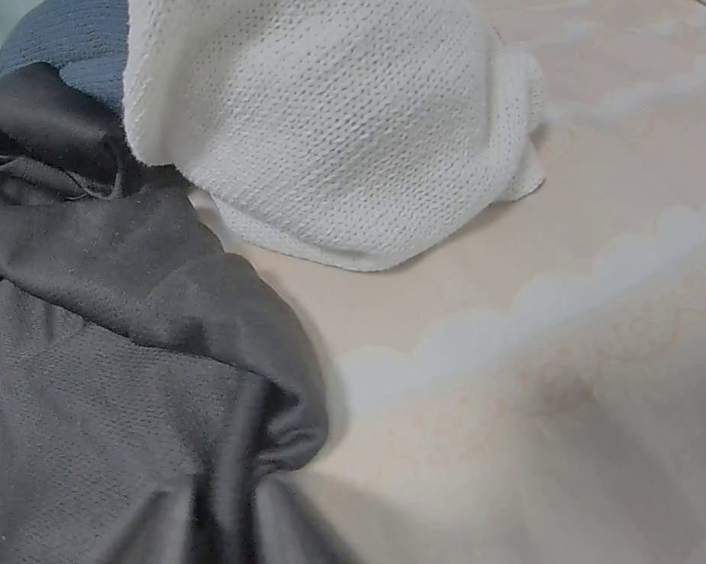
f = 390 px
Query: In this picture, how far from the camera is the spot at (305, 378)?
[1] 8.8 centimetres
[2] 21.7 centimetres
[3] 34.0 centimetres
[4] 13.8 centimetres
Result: [1]
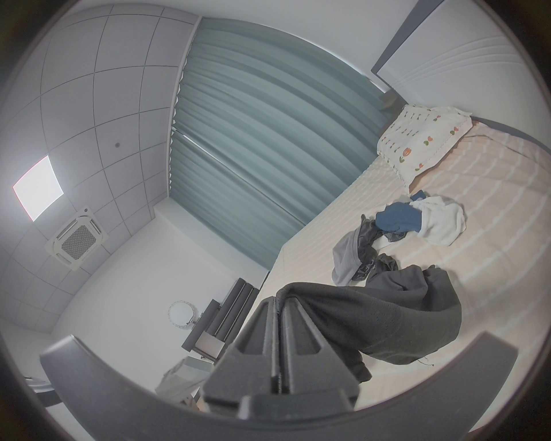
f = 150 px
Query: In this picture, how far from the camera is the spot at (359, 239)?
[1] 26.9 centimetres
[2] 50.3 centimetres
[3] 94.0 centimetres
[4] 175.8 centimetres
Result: [2]
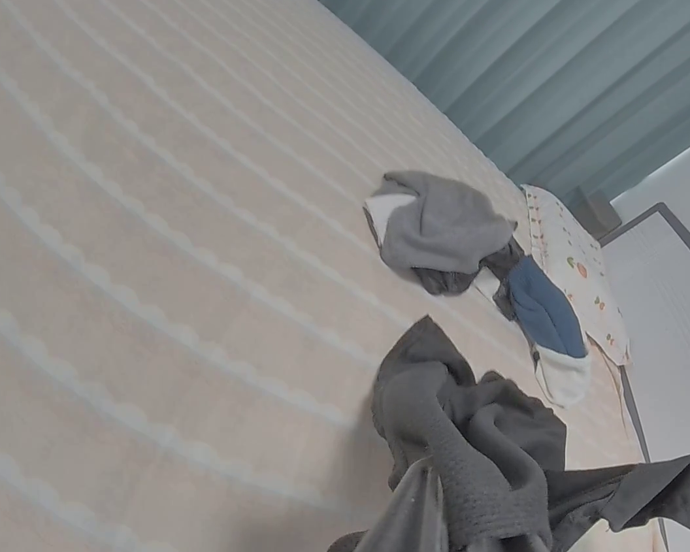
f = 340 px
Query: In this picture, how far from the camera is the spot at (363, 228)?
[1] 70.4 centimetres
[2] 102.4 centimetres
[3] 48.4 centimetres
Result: [3]
